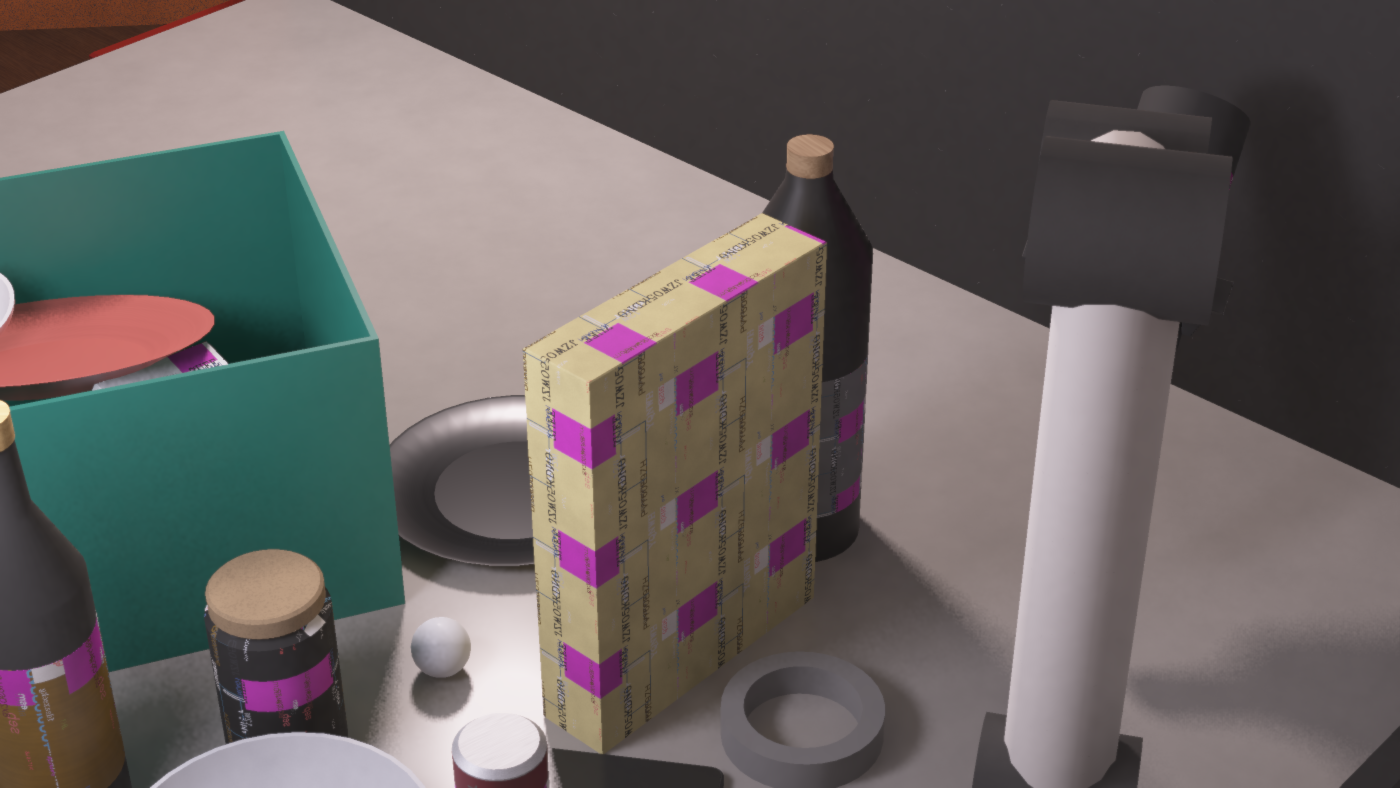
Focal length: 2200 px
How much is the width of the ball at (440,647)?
Around 0.04 m.
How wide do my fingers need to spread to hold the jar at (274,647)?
Around 0.07 m.
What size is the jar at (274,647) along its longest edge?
Around 0.11 m.
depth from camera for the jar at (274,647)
Around 1.31 m.
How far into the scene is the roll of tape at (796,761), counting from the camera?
Around 1.36 m.
